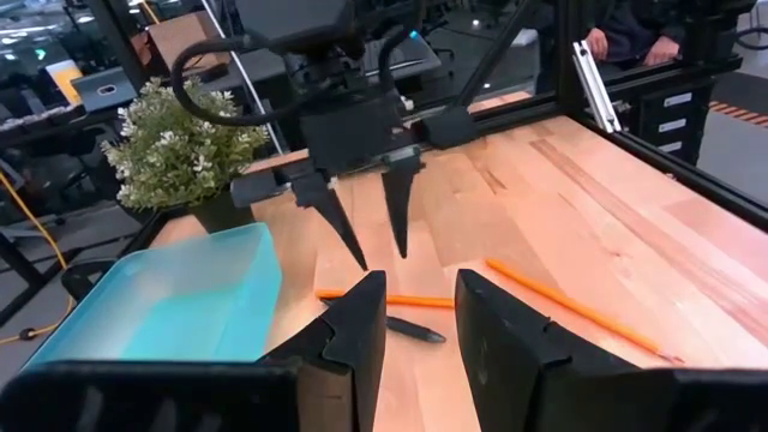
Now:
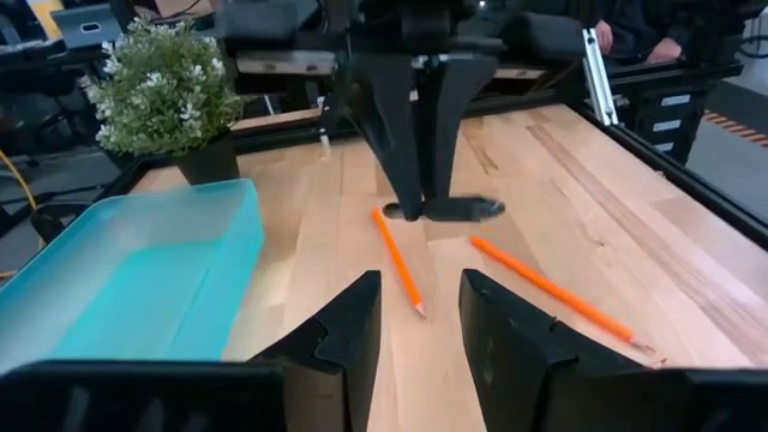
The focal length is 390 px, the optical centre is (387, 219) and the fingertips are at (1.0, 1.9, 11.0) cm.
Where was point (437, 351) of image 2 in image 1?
[457, 373]
